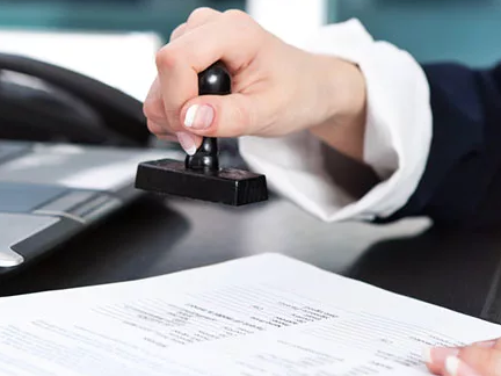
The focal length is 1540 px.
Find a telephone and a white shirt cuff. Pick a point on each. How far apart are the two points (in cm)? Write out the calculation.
Telephone: at (20, 100), depth ≈ 116.4 cm
White shirt cuff: at (380, 138), depth ≈ 92.5 cm
Gap in the image plane ≈ 24.0 cm
Depth gap = 116.4 - 92.5 = 23.9 cm
Distance = √(gap in the image plane² + depth gap²) = √(24.0² + 23.9²) = 33.9 cm
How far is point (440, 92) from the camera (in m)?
0.975
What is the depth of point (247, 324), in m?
0.733
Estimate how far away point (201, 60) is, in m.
0.783
